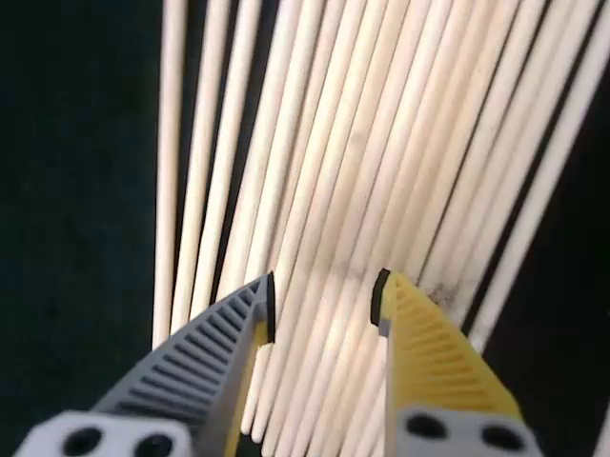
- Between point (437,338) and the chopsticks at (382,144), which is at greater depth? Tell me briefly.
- The chopsticks at (382,144).
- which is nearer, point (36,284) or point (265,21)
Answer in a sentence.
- Pretty sure it's point (265,21).
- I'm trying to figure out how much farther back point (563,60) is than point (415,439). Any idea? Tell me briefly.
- About 0.054 metres further away.
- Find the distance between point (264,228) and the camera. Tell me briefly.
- Depth: 0.138 metres.
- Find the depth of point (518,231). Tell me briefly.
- Roughly 0.134 metres from the viewpoint.
